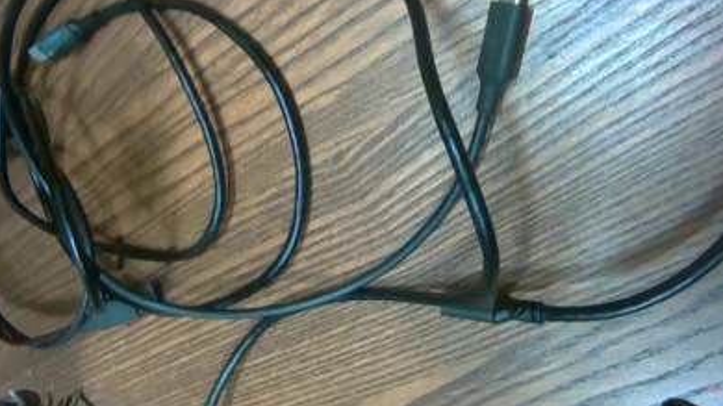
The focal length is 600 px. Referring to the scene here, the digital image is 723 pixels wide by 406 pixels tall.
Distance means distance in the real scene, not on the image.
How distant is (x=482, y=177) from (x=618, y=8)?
2.56 inches

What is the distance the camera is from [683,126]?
17.3 centimetres

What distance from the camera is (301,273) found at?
246 millimetres

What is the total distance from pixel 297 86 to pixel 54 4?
0.446 feet

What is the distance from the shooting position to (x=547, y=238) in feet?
0.65

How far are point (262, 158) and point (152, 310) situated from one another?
0.09 metres

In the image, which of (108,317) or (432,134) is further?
(108,317)

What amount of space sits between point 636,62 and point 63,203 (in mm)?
241

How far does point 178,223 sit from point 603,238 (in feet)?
0.58

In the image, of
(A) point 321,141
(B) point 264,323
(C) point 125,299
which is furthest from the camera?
(C) point 125,299

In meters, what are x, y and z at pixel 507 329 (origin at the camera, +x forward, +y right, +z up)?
(0.210, 0.051, -0.044)

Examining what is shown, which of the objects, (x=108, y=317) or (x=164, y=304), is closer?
(x=164, y=304)

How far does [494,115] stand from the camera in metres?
0.20

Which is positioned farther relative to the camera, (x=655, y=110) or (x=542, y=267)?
(x=542, y=267)

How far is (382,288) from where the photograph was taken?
0.754 ft

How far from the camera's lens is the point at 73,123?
0.949ft

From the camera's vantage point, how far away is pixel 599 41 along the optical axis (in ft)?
0.58

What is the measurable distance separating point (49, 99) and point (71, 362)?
0.14 m

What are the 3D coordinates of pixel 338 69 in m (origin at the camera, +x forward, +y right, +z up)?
(0.219, -0.008, 0.048)

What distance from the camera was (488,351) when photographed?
215 mm

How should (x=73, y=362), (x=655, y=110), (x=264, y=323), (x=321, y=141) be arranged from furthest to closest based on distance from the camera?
(x=73, y=362)
(x=264, y=323)
(x=321, y=141)
(x=655, y=110)

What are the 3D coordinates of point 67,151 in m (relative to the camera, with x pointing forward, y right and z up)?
(0.295, -0.145, 0.026)

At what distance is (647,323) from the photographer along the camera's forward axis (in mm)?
188
